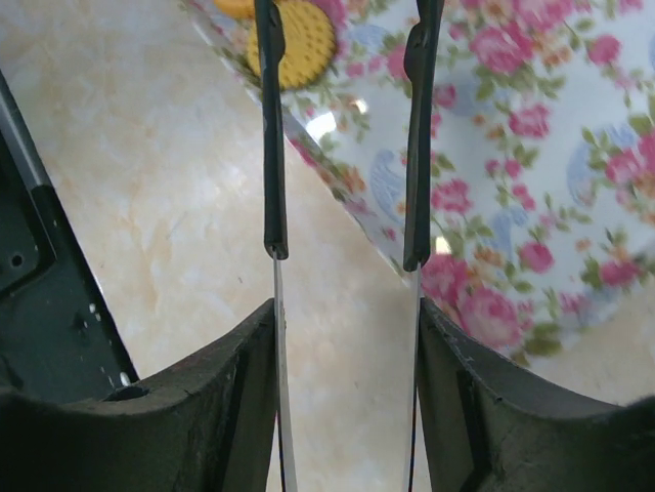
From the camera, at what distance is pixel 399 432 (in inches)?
8.57

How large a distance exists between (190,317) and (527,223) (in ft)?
0.603

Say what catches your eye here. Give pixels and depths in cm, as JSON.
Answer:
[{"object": "orange round", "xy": [306, 41], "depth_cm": 23.7}]

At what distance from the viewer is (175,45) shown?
10.51 inches

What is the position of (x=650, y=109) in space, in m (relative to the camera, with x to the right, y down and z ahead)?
(0.155, -0.066, 0.199)

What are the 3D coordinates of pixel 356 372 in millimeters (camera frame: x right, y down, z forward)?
(15, 65, 225)

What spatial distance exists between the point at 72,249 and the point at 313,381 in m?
0.163

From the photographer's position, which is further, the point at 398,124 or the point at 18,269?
the point at 18,269

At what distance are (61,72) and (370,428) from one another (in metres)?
0.278

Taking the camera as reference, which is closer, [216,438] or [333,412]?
[216,438]

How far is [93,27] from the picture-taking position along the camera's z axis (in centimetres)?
28.1

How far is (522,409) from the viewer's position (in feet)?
0.201

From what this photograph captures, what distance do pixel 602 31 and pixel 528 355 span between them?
0.163m

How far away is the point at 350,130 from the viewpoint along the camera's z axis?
234 mm

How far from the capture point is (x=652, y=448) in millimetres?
34

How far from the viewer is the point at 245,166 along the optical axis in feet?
0.820

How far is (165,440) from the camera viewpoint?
0.183 feet

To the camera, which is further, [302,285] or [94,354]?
[94,354]
